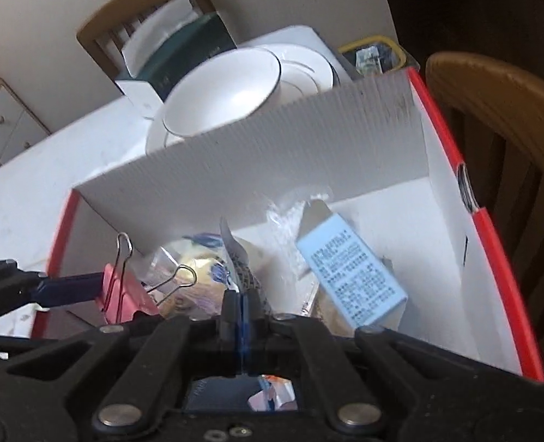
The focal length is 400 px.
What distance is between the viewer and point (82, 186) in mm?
306

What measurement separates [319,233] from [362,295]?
0.05 m

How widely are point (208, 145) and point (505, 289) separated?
21.3cm

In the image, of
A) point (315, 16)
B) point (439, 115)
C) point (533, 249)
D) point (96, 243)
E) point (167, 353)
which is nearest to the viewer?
point (167, 353)

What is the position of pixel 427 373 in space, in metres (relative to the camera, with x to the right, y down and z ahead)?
(0.033, 0.032, 0.077)

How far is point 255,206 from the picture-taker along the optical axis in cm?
33.3

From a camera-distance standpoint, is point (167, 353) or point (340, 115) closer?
point (167, 353)

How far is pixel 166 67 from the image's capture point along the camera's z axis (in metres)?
0.46

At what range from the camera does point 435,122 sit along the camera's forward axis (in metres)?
0.21

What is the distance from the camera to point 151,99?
1.573 feet

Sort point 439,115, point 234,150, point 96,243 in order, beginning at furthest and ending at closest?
point 96,243
point 234,150
point 439,115

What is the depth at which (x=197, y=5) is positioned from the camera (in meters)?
1.00

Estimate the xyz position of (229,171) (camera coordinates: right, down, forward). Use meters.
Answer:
(-0.031, -0.037, 0.302)

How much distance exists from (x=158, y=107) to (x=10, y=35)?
1.00 m

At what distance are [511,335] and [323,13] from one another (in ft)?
4.08

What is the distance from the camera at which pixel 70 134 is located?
623 mm

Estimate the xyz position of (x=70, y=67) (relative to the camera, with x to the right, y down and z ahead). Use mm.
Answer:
(-671, -512, 1171)

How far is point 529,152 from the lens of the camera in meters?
0.32

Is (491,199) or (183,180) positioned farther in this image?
(491,199)

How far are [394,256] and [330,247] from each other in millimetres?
91

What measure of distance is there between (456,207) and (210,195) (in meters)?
0.19

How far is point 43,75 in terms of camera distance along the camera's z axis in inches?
46.14

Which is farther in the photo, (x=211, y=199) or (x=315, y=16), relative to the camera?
(x=315, y=16)
